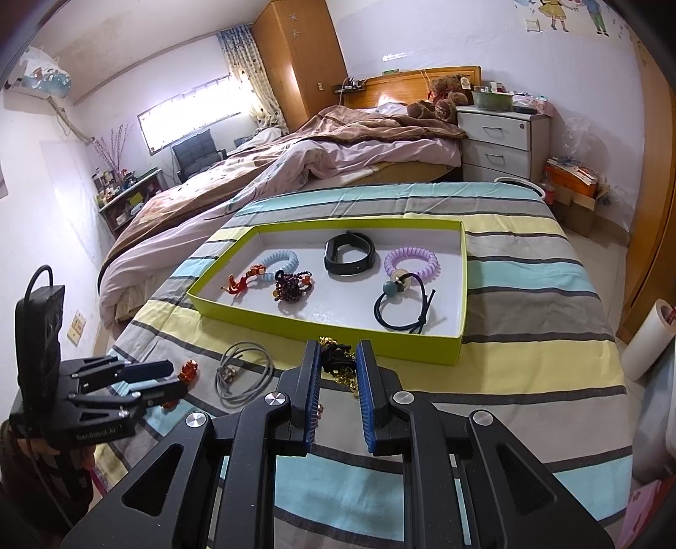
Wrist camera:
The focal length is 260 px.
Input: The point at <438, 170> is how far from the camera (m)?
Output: It's roughly 1.093 m from the lens.
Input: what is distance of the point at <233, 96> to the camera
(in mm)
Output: I'd say 2215 mm.
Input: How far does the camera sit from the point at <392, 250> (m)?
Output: That's 0.283 m.
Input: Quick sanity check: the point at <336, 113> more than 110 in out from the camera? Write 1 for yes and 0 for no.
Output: 0
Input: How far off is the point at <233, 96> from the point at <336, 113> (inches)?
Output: The distance is about 54.4 in.
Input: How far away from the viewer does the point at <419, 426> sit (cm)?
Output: 6.4 cm from the camera.
